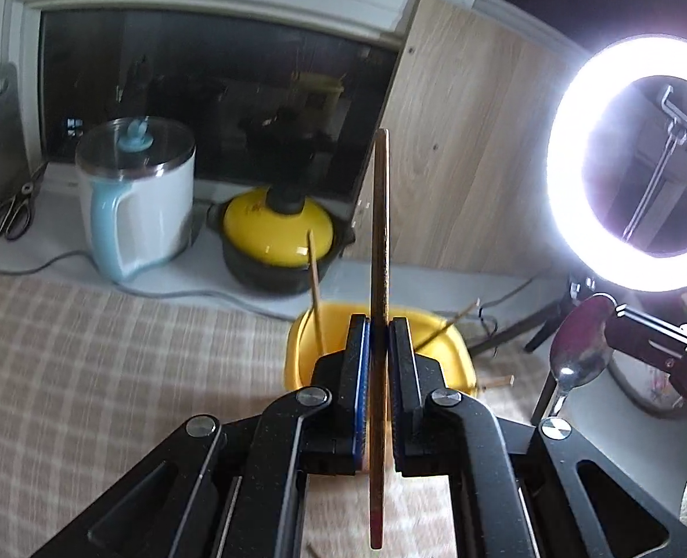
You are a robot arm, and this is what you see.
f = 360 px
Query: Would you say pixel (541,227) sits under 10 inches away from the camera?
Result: No
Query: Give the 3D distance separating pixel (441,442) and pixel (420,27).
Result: About 18.2 inches
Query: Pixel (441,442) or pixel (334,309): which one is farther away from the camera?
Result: Pixel (334,309)
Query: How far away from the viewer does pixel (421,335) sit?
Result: About 12.3 inches
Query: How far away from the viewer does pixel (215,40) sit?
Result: About 16.3 inches
